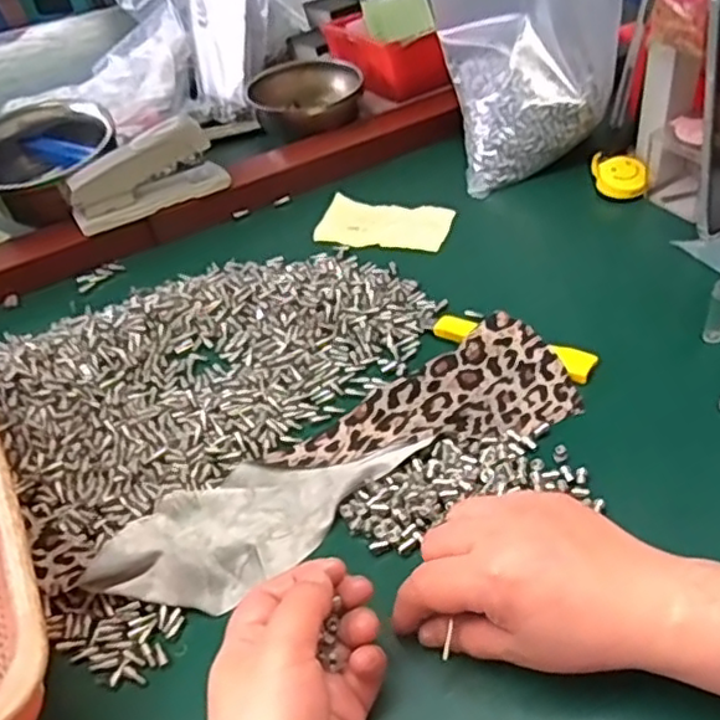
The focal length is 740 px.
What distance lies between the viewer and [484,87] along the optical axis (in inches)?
25.94

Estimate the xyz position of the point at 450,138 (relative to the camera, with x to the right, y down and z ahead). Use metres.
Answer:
(0.083, -0.189, 0.684)

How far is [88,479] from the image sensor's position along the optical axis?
46.3cm

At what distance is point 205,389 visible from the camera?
0.510 metres

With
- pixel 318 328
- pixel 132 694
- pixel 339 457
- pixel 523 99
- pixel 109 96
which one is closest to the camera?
pixel 132 694

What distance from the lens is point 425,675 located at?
0.332 metres

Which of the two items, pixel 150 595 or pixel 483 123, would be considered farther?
pixel 483 123

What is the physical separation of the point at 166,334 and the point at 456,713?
0.348 m

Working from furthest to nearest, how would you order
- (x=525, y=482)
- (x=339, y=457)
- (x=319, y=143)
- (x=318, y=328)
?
(x=319, y=143)
(x=318, y=328)
(x=339, y=457)
(x=525, y=482)

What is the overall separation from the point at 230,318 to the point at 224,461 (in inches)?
5.42

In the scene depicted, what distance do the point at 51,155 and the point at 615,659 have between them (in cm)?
63.1

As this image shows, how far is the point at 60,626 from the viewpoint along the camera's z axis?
0.386 meters

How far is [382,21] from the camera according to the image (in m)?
0.799

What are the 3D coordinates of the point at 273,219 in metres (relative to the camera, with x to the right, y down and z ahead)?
(-0.069, -0.115, 0.675)

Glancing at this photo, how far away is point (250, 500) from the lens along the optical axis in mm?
422

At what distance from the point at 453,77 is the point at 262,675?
57.8 centimetres

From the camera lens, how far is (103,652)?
1.216ft

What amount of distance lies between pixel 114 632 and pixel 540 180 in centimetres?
49.8

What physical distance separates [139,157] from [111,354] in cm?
17.8

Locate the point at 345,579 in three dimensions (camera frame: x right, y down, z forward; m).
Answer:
(-0.006, 0.102, 0.333)

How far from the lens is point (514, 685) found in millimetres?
321

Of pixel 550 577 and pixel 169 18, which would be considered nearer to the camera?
pixel 550 577

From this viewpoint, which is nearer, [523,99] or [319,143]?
[523,99]
